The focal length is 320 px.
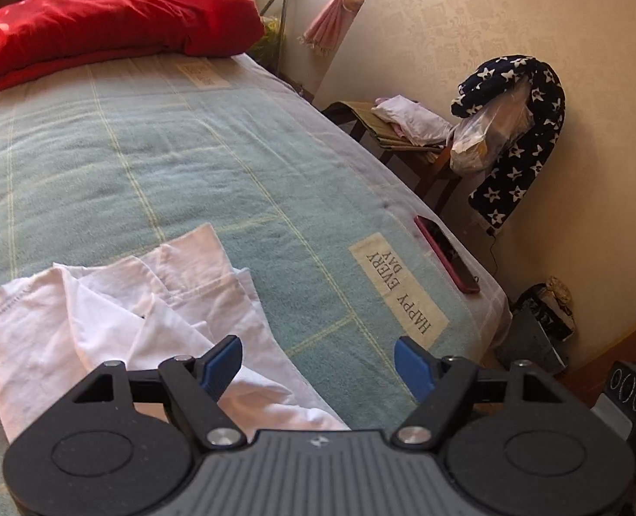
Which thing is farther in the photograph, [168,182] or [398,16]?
[398,16]

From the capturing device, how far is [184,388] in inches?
3.04

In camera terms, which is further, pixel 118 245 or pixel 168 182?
pixel 168 182

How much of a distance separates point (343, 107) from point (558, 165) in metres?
0.917

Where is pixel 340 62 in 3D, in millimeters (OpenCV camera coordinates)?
(129, -1129, 1619)

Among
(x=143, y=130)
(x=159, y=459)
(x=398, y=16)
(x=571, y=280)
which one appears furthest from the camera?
(x=398, y=16)

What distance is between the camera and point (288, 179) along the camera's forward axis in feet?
1.475

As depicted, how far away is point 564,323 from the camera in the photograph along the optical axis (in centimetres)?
109.7

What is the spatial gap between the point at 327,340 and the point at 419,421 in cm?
24.7

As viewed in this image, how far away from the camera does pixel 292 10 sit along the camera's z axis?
178.4 centimetres

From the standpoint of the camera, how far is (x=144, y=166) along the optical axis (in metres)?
0.351

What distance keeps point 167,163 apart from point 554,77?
1029mm

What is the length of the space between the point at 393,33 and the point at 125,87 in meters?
1.434

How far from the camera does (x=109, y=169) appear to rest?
319 mm

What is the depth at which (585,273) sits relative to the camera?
1040 millimetres

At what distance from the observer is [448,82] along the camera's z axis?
125.5 centimetres

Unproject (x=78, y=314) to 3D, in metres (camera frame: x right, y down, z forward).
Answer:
(-0.181, 0.041, 0.192)
